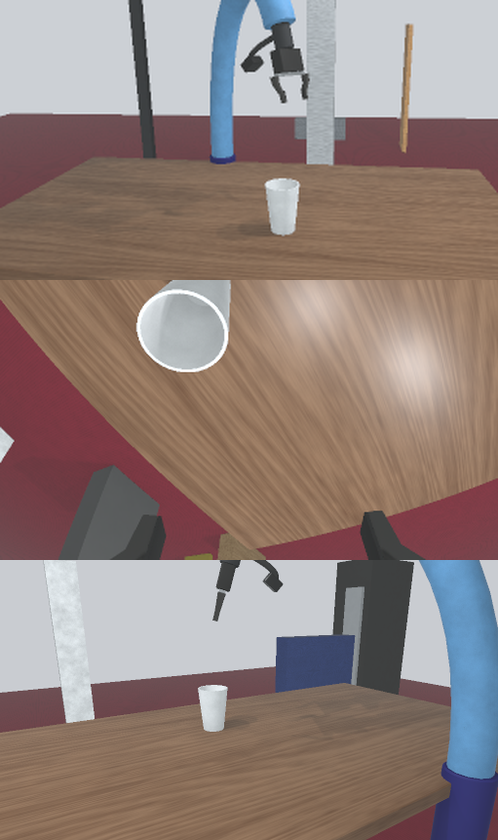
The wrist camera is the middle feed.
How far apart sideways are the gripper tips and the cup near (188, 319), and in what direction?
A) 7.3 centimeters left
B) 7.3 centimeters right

A)

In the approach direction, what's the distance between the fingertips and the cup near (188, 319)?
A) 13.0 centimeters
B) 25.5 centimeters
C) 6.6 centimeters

B)

